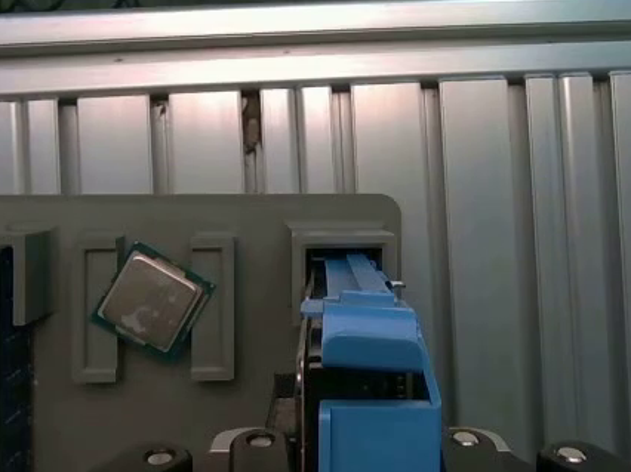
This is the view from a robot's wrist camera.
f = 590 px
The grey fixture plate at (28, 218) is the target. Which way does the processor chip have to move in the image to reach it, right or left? left
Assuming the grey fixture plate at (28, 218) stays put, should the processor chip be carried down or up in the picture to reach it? up
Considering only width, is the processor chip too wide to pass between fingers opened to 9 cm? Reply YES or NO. NO
